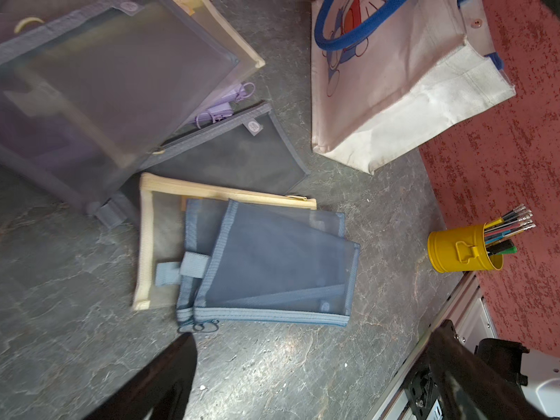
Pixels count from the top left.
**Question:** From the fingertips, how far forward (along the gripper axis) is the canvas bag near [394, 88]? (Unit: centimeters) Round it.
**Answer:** 26 cm.

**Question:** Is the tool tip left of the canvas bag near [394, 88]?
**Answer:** Yes.

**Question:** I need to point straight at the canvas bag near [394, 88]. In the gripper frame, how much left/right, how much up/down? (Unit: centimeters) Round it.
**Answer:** Right 10 cm and up 8 cm.

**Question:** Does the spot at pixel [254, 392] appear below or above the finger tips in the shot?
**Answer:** Below.

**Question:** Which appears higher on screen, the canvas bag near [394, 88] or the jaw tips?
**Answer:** The canvas bag near [394, 88].

